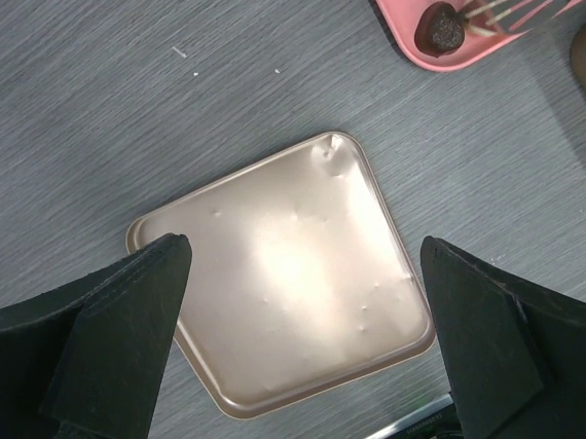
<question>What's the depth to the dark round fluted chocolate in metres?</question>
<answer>The dark round fluted chocolate is at a depth of 0.250 metres.</answer>
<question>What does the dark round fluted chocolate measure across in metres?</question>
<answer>The span of the dark round fluted chocolate from edge to edge is 0.030 metres.</answer>
